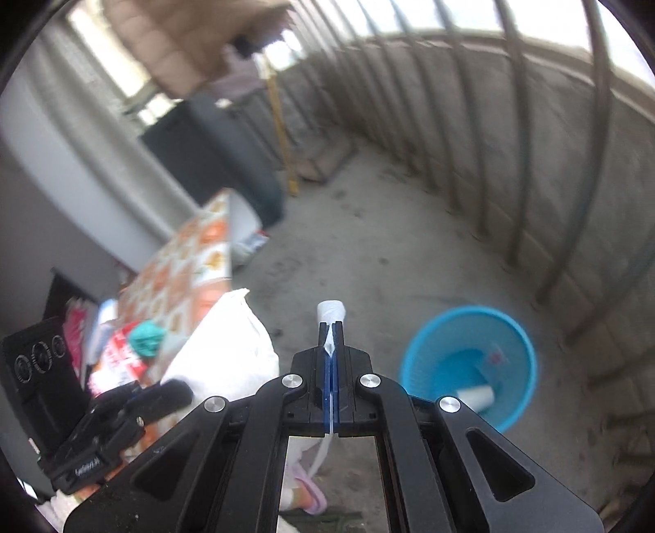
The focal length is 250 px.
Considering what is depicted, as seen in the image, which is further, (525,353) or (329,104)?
(329,104)

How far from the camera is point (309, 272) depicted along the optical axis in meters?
0.92

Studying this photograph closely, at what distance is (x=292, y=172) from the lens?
4.017ft

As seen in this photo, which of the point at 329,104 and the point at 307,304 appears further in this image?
the point at 329,104

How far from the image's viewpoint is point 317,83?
120.5cm

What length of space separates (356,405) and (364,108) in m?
1.24

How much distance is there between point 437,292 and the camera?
65.7 cm

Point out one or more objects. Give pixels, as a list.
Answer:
- blue basket [516, 381]

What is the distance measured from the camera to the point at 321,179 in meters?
1.18

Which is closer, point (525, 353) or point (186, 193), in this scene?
point (525, 353)

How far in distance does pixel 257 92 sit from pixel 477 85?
128.1cm

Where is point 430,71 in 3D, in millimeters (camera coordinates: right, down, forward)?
(230, -479, 434)

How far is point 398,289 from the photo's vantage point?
0.72m

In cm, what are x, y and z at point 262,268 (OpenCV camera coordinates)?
(-31.7, -0.6, 105.6)

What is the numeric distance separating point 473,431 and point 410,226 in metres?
0.82

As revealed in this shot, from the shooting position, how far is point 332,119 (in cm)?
139.5

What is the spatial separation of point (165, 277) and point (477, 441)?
602 millimetres

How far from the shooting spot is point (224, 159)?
0.88 m
